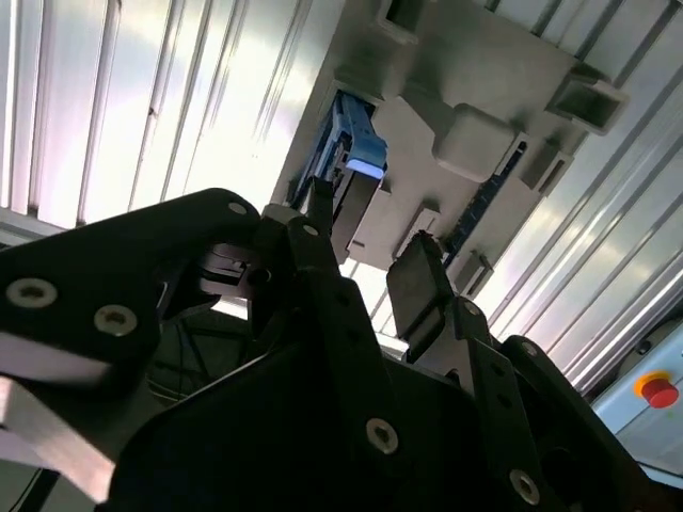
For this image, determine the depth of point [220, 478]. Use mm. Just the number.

56

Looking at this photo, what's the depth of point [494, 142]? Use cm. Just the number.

19.4

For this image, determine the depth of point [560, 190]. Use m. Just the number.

0.365

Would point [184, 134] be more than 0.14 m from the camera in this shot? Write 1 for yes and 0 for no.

1

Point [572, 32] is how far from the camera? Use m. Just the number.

0.304

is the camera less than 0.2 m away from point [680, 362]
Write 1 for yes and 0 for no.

0

